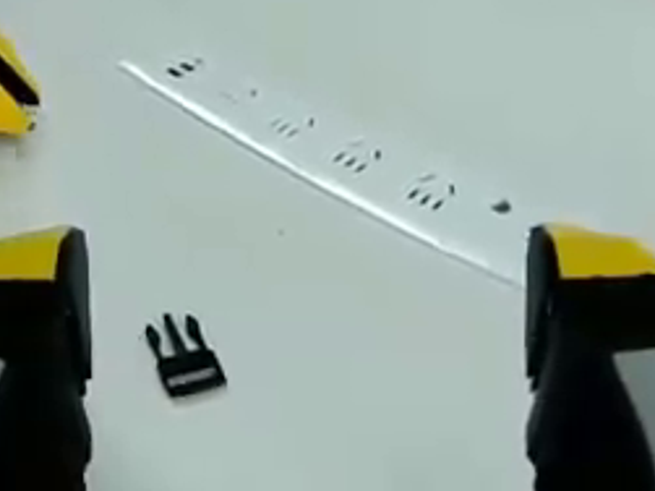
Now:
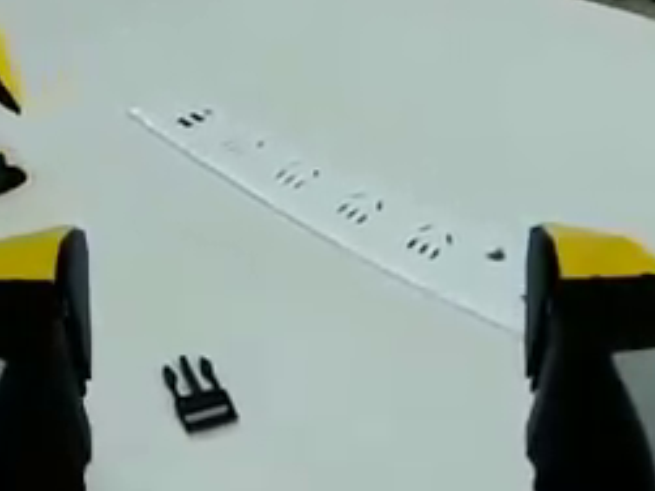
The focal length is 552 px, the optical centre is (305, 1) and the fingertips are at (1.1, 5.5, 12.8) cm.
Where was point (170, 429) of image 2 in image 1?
[154, 393]
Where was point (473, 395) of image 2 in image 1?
[476, 353]
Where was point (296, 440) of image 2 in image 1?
[286, 402]
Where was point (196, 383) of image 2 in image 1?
[181, 343]
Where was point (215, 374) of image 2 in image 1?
[201, 334]
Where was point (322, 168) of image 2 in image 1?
[317, 116]
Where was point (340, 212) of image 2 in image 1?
[337, 161]
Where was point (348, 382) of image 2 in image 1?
[344, 341]
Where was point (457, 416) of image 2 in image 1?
[459, 376]
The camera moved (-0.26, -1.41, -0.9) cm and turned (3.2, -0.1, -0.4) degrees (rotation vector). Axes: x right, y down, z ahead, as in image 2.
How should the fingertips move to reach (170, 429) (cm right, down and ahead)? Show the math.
In image 1: (154, 393)
Lens distortion: too large to triangulate
Depth ≈ 15.0 cm
Right of the camera ≈ -4.9 cm
Down from the camera ≈ 15.5 cm
Offset = (right, down, depth) − fingertips = (-4.9, 15.5, 15.0) − (1.1, 5.5, 12.8) = (-6.0, 10.0, 2.2) cm
Between the fingers? no
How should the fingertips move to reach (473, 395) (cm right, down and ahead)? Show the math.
In image 1: (476, 353)
Lens distortion: too large to triangulate
Depth ≈ 16.9 cm
Right of the camera ≈ 6.6 cm
Down from the camera ≈ 15.5 cm
Offset = (right, down, depth) − fingertips = (6.6, 15.5, 16.9) − (1.1, 5.5, 12.8) = (5.5, 10.0, 4.1) cm
Between the fingers? no
